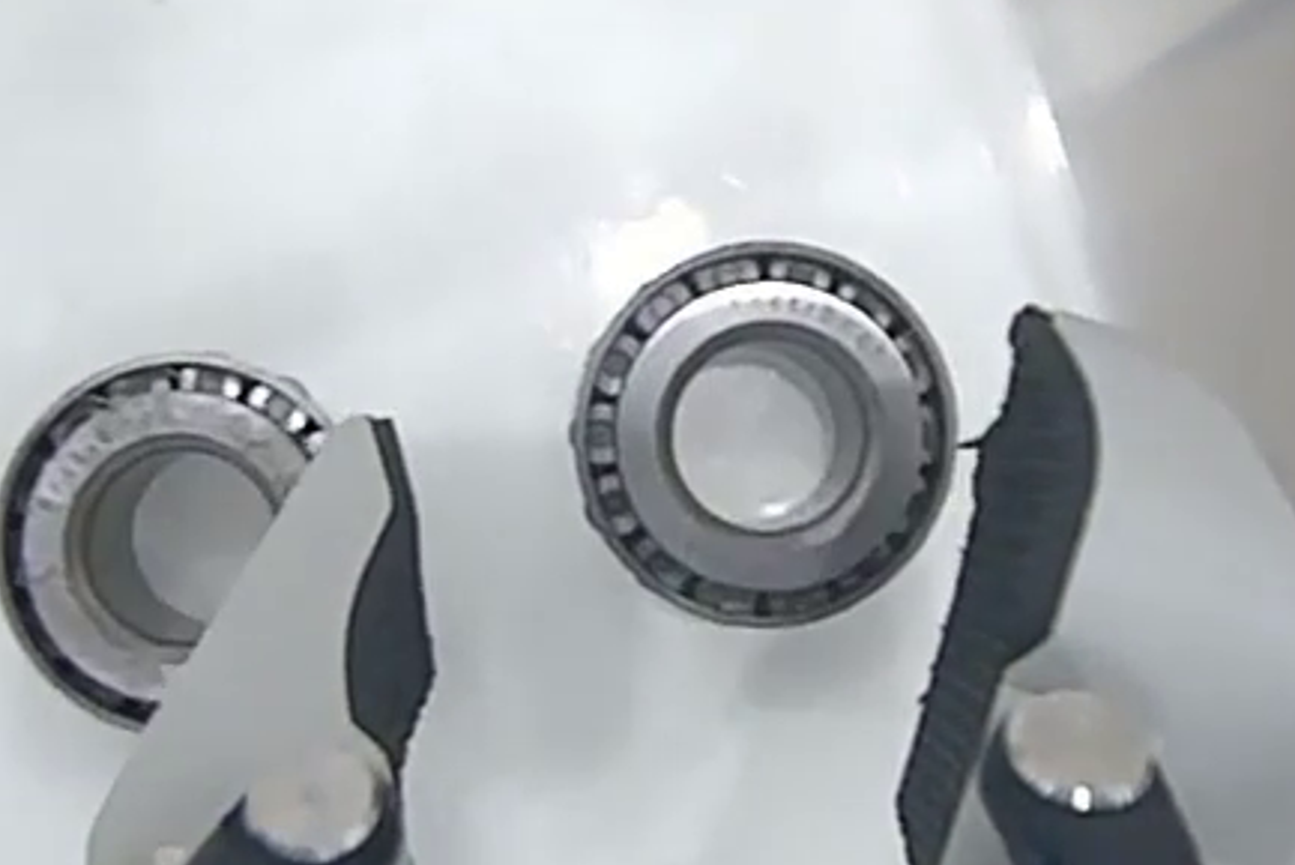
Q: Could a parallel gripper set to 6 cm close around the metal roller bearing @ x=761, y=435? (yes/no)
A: Yes.
